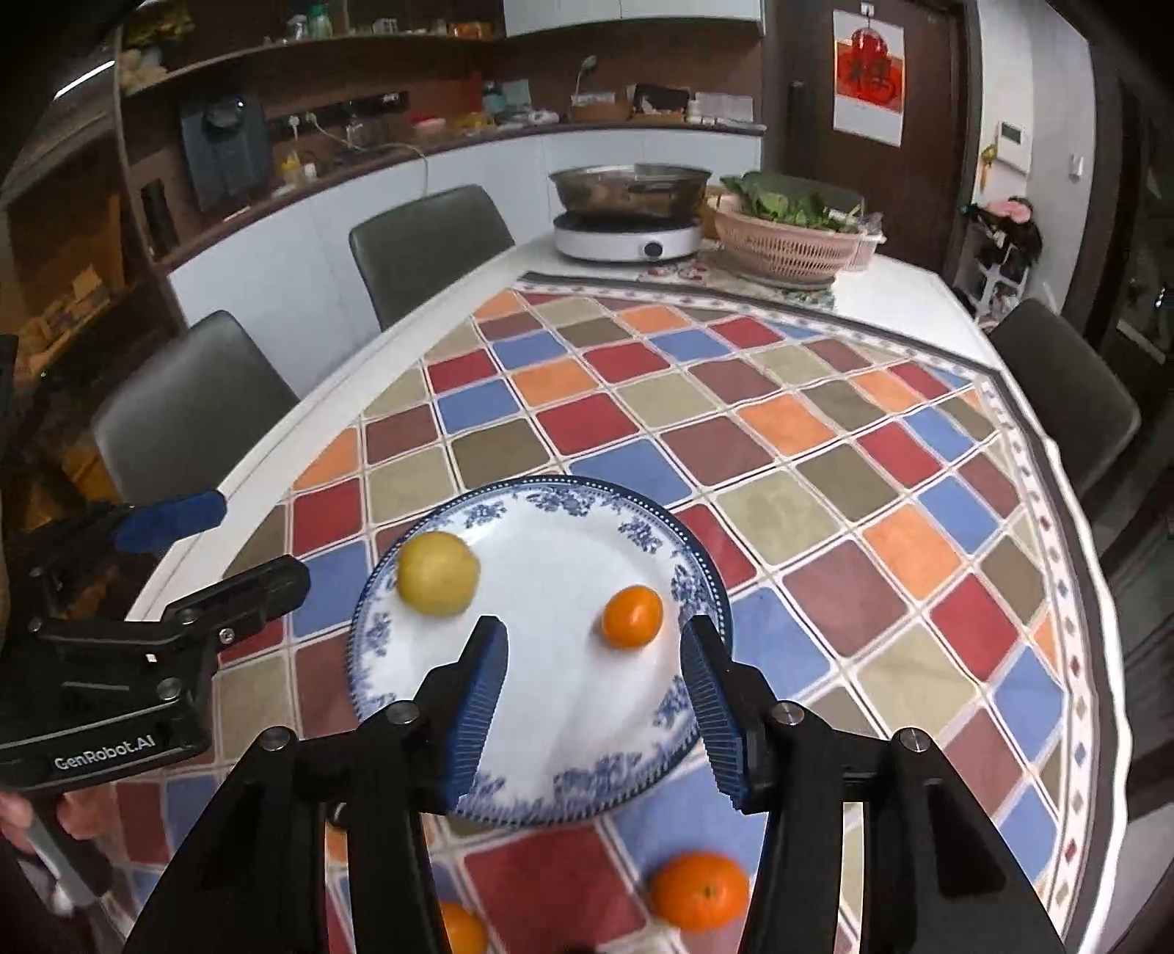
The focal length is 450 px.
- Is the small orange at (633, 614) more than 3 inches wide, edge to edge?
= No
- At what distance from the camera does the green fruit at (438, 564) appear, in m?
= 0.230
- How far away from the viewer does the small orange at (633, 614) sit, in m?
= 0.220
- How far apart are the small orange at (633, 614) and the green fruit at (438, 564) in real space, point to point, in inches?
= 4.2
